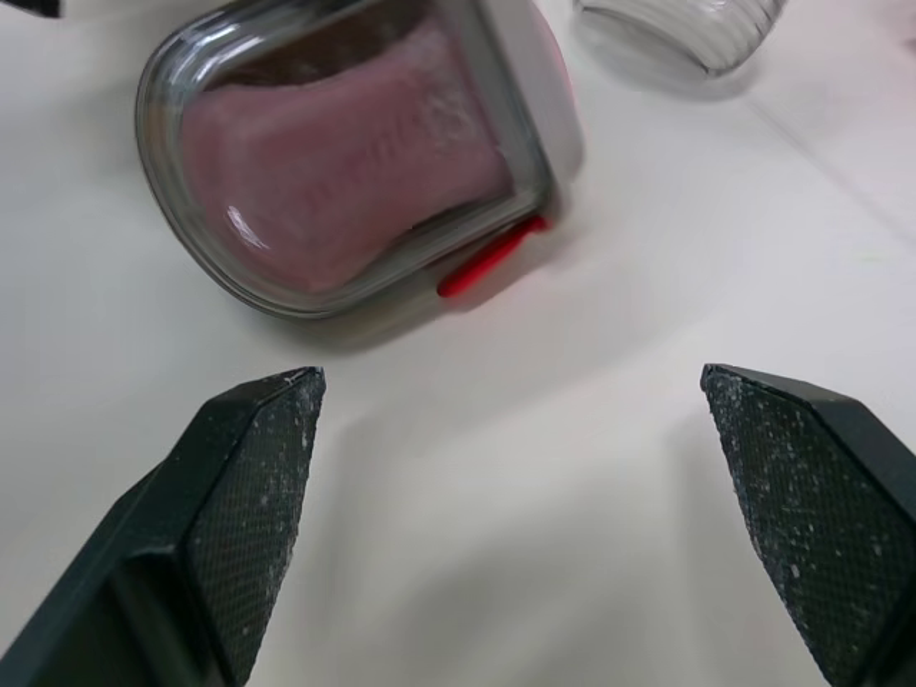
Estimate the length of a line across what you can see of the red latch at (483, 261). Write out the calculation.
Actual size ≈ 3.2 cm
Edges: (441, 295), (542, 217)
Size in the image = √((542 − 441)² + (295 − 217)²) = 128 px
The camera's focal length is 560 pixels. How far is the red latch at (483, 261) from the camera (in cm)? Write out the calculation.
Depth = focal length × actual size / size in the image = 560 × 3.2 / 128 = 14.0 cm
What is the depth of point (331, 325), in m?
0.136
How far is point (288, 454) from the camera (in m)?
0.084
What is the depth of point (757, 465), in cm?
8.3
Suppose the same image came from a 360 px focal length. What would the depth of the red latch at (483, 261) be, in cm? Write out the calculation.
Depth = focal length × actual size / size in the image = 360 × 3.2 / 128 = 9.0 cm
